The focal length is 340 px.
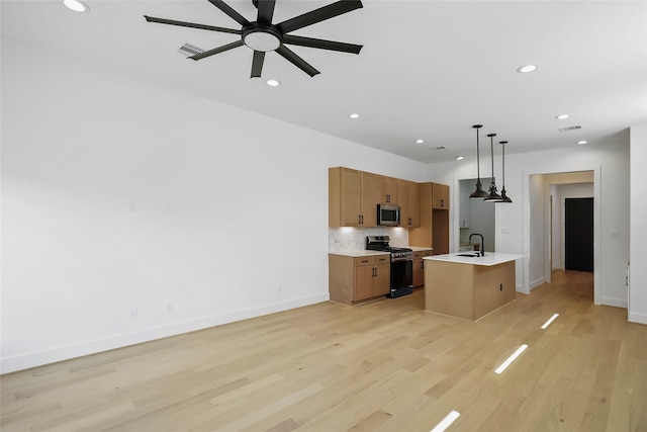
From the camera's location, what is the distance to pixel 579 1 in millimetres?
2270

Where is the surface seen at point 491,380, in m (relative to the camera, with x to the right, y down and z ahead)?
(1.46, 1.43, 2.95)

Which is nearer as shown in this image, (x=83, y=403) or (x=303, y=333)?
(x=83, y=403)

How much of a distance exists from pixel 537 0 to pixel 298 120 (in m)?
3.37

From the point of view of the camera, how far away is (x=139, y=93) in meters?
3.72

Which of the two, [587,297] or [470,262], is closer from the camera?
[470,262]

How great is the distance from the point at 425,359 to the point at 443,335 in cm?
86

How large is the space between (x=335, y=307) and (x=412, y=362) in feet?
7.34

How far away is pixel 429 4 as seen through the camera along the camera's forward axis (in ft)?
7.63

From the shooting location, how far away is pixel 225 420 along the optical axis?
2352 mm

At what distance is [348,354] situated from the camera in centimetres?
350

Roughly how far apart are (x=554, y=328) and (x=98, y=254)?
18.0 feet

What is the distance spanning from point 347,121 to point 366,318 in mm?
2866

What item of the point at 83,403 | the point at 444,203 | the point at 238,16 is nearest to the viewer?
the point at 238,16

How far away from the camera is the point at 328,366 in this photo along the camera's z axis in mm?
3205

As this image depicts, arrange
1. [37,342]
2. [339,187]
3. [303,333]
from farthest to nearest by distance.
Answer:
[339,187]
[303,333]
[37,342]

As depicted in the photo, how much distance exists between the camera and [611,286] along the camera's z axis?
5902 mm

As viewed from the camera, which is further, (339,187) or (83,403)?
(339,187)

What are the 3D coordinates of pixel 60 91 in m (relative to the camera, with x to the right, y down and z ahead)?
(-2.50, -1.18, 3.24)

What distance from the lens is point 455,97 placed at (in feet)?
13.2

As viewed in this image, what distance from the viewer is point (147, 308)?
12.4 ft

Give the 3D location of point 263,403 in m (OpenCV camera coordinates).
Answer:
(-0.45, 1.41, 2.57)

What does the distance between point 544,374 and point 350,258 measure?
297cm
